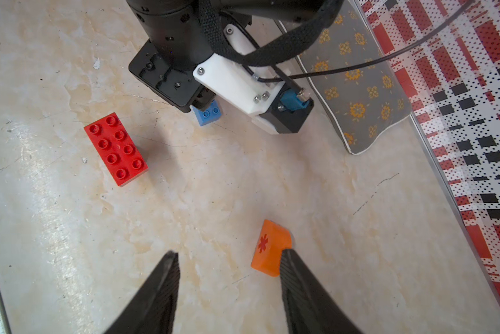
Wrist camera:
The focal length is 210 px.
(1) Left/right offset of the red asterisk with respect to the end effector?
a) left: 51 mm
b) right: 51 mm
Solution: b
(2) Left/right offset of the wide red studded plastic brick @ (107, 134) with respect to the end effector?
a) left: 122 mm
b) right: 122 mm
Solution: a
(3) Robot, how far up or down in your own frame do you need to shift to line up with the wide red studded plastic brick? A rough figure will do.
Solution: Up: 2 mm
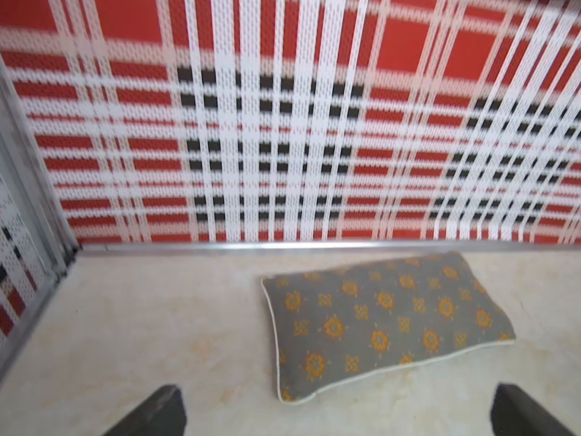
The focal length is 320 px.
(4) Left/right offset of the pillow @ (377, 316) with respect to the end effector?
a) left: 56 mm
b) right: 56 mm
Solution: b
